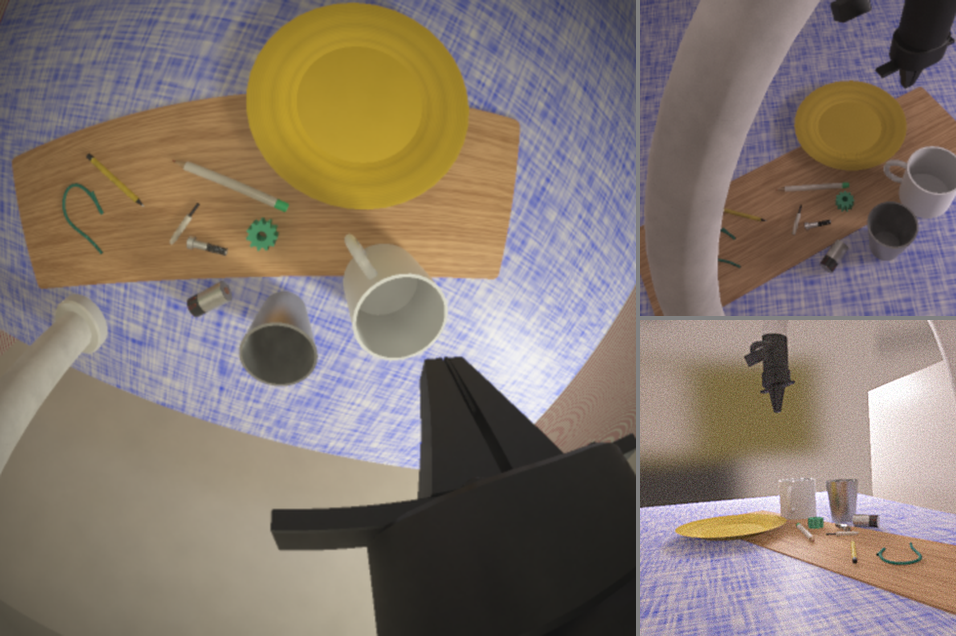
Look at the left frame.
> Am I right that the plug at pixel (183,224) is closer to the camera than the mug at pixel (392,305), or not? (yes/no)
yes
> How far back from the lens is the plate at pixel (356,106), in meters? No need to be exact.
Around 0.26 m.
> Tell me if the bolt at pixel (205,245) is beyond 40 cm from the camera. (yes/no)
no
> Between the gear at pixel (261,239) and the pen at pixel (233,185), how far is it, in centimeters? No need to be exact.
About 7 cm.
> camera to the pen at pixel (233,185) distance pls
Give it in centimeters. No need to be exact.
29 cm, roughly.
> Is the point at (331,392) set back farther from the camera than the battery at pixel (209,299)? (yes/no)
yes
